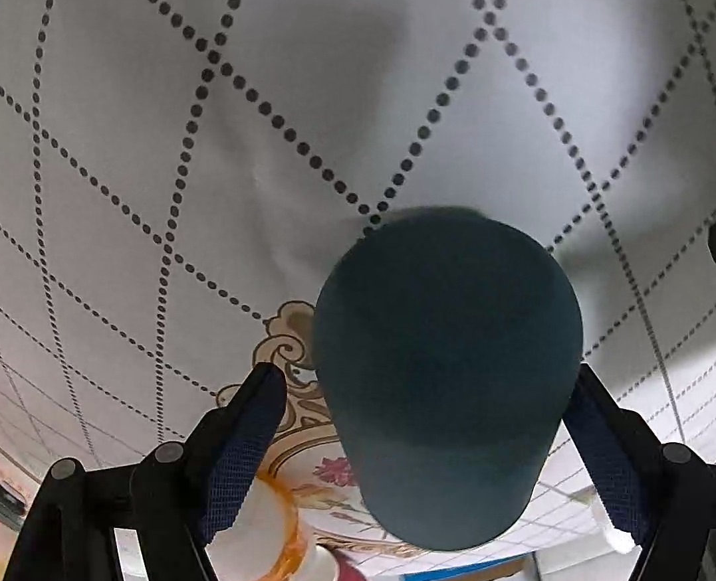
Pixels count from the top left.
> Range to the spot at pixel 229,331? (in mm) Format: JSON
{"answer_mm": 171}
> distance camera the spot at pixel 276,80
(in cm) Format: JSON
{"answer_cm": 10.8}
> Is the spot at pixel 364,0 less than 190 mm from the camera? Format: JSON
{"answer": true}
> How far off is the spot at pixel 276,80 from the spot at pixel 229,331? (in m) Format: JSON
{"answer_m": 0.105}
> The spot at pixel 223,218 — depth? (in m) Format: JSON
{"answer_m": 0.138}
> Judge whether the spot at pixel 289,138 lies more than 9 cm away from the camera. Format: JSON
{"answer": true}
